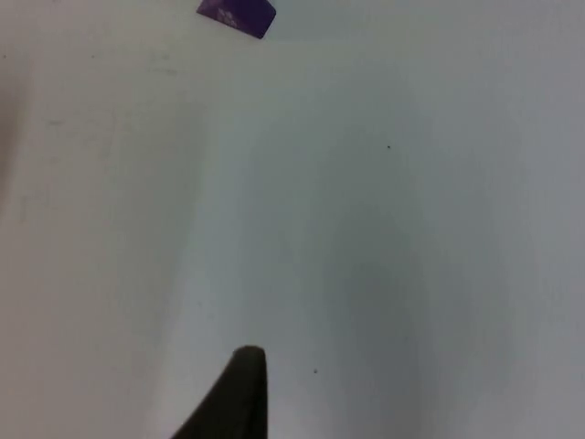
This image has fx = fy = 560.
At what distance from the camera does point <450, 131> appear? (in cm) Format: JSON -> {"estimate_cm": 41.0}
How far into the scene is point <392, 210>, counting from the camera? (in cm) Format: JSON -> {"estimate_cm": 39.3}
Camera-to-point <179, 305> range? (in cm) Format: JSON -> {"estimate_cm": 37.8}
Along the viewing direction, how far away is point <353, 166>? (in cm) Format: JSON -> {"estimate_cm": 40.4}
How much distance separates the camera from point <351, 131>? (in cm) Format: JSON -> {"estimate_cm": 41.3}
